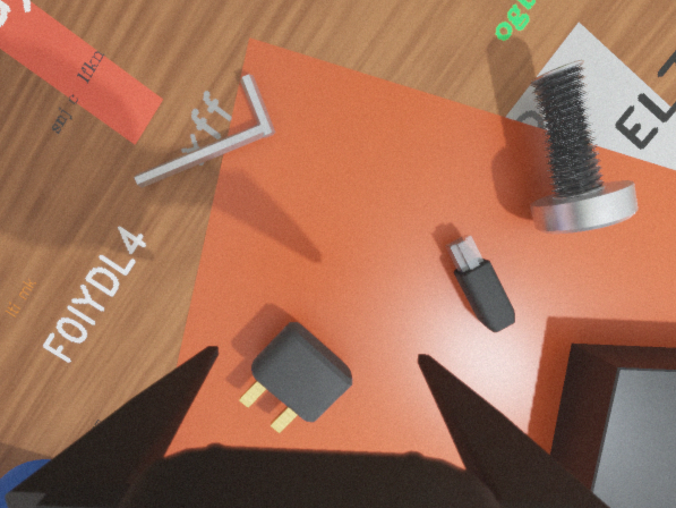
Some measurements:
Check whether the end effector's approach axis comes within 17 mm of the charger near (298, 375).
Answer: No
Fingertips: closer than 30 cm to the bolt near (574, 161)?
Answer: Yes
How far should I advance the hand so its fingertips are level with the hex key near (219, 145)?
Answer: 5.4 cm
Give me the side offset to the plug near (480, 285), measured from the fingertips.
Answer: Right: 8.0 cm
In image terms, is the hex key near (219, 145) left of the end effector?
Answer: Yes
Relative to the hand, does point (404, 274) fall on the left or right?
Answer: Right
